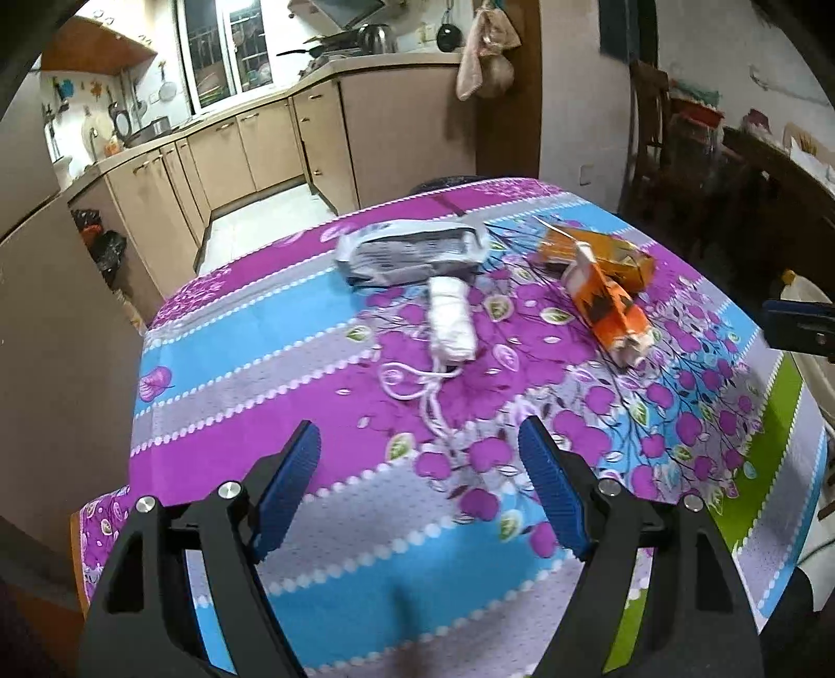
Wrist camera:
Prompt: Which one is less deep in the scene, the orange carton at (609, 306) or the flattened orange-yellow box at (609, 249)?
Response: the orange carton

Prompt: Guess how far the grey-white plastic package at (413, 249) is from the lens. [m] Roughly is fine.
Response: around 0.25 m

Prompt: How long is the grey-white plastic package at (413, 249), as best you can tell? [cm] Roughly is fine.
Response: around 12 cm

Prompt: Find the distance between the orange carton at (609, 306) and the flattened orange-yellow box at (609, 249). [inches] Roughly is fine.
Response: around 3 in

